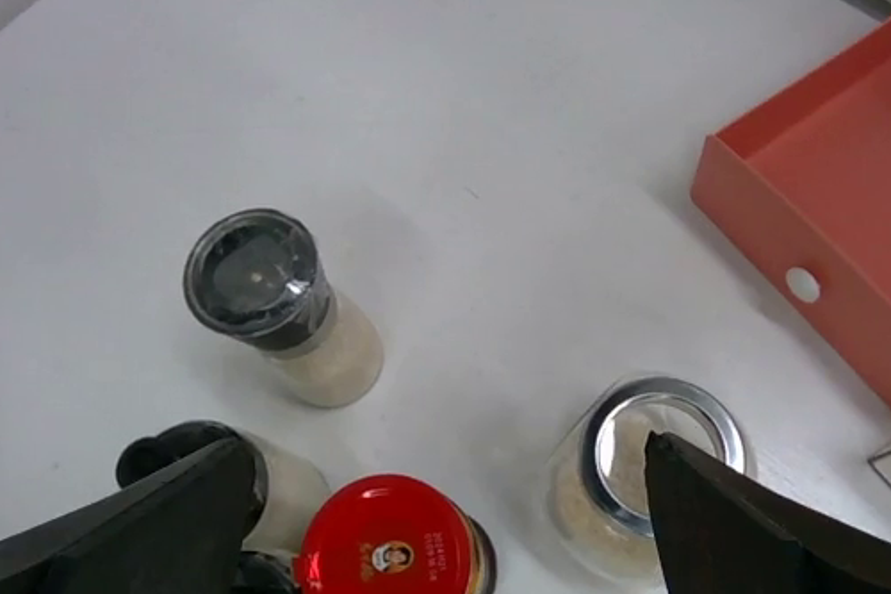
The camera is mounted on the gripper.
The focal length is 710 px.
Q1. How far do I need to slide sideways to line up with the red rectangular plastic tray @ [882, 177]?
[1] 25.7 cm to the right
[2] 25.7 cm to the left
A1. [1] 25.7 cm to the right

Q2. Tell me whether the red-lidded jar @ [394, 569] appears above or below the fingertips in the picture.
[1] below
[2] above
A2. [1] below

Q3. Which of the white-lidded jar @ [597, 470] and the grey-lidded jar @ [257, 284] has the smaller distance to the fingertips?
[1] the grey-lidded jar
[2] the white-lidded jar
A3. [2] the white-lidded jar

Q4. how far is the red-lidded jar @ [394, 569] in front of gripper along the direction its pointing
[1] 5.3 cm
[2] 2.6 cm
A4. [2] 2.6 cm

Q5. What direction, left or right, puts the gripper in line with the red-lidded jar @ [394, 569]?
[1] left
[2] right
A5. [1] left

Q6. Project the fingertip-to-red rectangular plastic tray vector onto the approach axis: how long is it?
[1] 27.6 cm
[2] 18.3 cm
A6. [1] 27.6 cm

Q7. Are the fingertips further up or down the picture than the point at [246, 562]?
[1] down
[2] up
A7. [2] up

